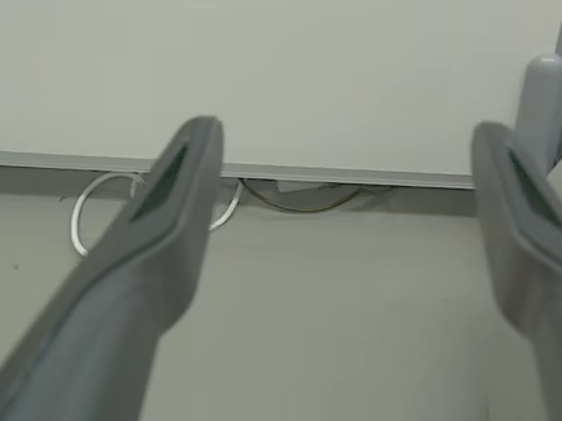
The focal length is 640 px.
Depth-wise, point (429, 164) exceeds point (275, 410) by 112 millimetres.
Depth-wise, point (312, 153) exceeds point (549, 10) by 148 millimetres.
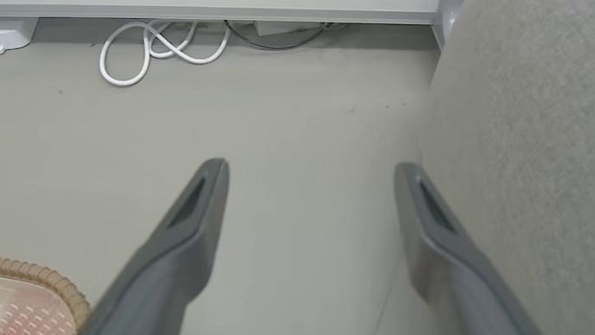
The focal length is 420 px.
Depth-wise, point (226, 284) exceeds point (541, 130) by 253 millimetres.
